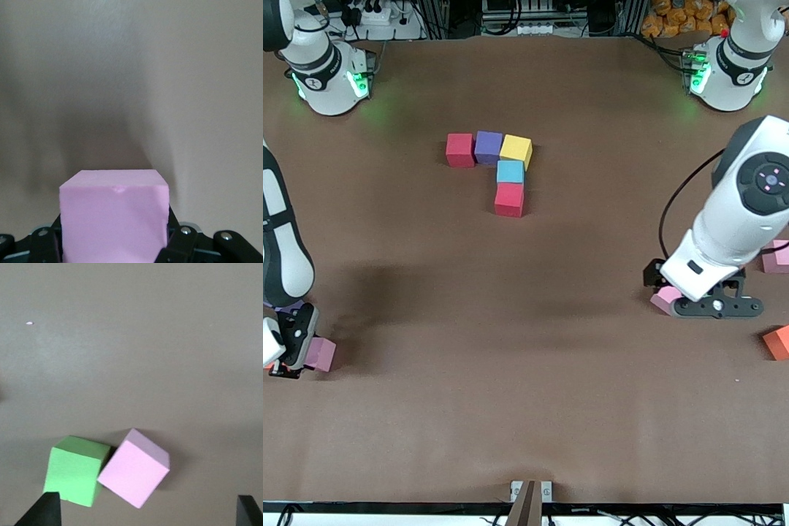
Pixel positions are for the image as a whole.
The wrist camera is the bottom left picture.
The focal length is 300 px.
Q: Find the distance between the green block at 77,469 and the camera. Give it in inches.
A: 13.7 inches.
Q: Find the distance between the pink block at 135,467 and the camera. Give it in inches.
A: 13.4 inches.
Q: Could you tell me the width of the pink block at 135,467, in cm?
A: 6.0 centimetres.
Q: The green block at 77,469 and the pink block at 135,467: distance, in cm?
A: 6.9 centimetres.
